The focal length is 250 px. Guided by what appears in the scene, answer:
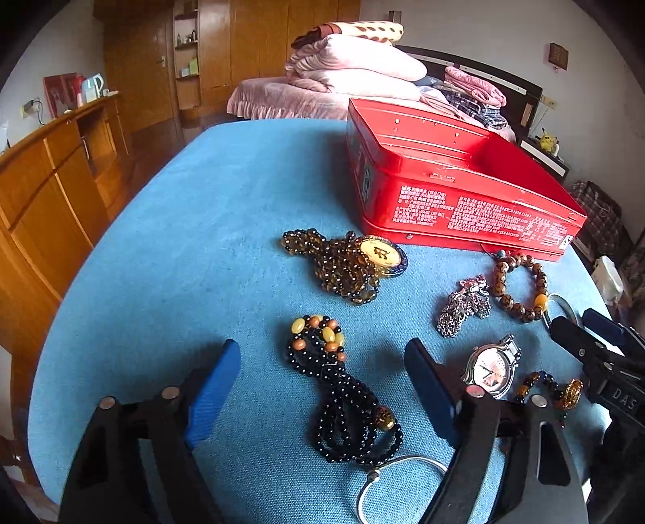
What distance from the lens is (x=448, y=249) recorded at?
0.586 feet

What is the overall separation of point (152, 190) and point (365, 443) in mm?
301

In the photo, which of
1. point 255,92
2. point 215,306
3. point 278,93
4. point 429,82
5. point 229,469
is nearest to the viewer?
point 229,469

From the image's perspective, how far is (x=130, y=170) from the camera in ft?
4.612

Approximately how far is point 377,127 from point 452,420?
1.163ft

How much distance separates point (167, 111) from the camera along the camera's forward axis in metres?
2.378

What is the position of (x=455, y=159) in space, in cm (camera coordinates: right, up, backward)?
(21.2, 18.3, -32.2)

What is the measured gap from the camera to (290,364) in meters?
0.115

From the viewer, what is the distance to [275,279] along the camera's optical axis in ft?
0.495

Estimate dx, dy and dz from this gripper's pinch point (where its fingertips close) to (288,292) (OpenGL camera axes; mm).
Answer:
(-20, 24, -14)

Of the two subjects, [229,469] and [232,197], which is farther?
[232,197]

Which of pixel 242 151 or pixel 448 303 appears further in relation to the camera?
pixel 242 151

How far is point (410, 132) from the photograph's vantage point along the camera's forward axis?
30.4cm

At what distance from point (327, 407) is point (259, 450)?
1.49 inches

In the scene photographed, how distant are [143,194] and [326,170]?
0.210 m

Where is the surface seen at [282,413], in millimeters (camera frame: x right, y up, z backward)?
(-18, -64, -100)

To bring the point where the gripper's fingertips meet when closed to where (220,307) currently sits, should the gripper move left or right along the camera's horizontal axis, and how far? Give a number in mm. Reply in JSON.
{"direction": "left", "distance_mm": 59}

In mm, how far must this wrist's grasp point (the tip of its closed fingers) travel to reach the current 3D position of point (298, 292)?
32

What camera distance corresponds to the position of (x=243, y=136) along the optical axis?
1.057 feet

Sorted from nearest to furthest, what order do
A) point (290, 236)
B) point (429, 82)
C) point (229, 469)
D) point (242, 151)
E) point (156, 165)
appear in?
point (229, 469), point (290, 236), point (242, 151), point (156, 165), point (429, 82)

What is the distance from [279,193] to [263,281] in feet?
0.335

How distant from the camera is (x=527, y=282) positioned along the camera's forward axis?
0.160m

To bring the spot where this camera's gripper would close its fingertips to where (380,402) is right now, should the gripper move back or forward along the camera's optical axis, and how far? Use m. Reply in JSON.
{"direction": "back", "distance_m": 0.025}

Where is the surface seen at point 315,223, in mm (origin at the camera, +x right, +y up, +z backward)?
(-5, 39, -188)

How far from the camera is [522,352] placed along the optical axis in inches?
4.71

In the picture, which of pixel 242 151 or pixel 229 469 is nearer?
pixel 229 469

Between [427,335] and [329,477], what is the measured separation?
0.092 metres
